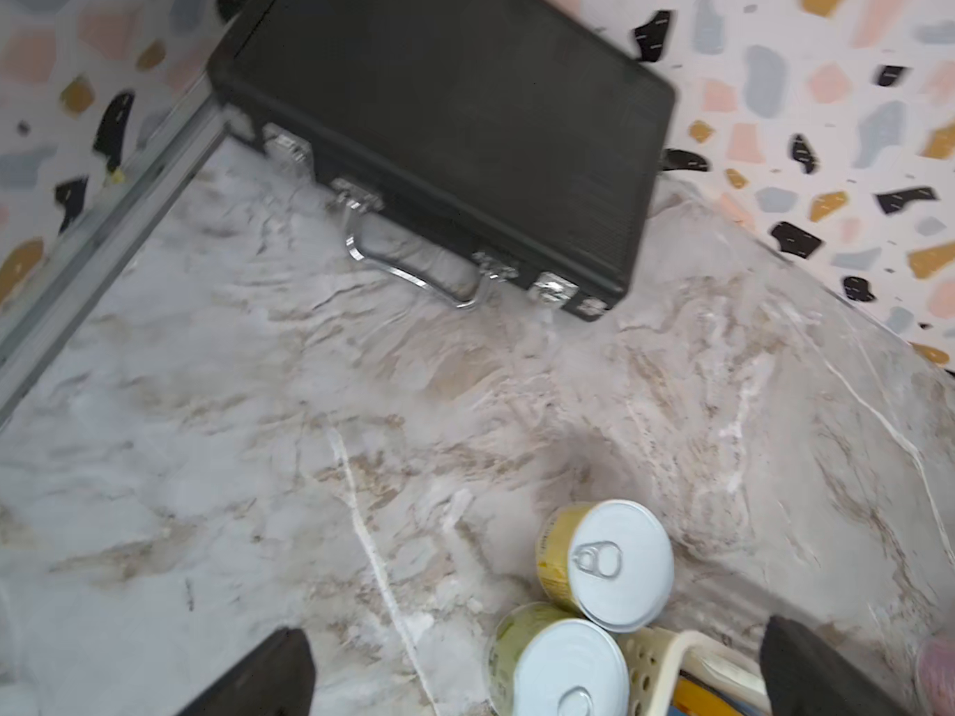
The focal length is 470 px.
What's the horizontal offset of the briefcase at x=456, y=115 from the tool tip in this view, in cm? left 5.6 cm
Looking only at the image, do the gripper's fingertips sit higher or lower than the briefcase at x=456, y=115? lower
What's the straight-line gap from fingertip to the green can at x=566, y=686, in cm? ~20.9 cm
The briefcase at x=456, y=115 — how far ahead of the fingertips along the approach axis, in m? ~0.305 m
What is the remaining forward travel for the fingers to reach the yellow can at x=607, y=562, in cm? ~15.4 cm
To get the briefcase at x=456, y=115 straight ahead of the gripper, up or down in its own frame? up
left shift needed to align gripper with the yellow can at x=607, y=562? no
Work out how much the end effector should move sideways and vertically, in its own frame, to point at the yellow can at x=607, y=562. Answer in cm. right 4.4 cm and down 13.9 cm
